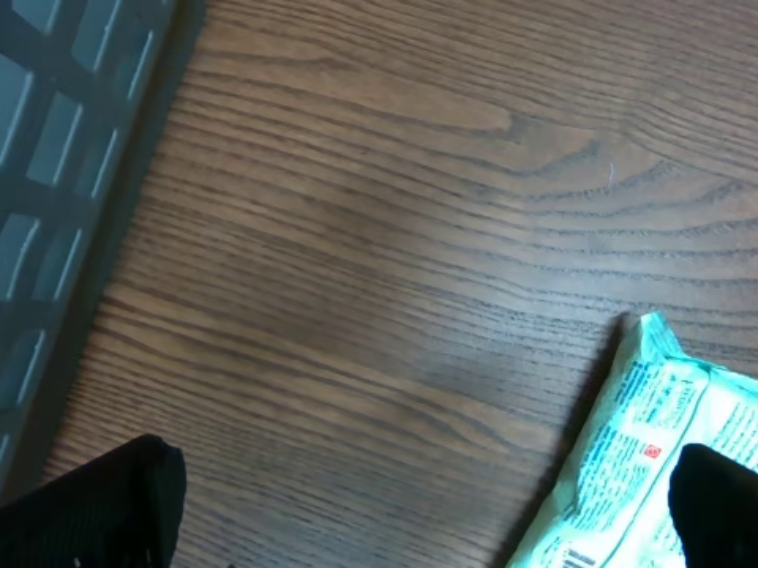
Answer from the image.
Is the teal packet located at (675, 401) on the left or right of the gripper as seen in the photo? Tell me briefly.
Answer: Right.
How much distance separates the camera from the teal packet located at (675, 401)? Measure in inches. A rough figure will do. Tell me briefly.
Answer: I'd say 7 inches.
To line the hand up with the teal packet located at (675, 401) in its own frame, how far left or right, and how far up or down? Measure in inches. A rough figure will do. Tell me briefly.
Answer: Shift 4 inches right and 2 inches down.
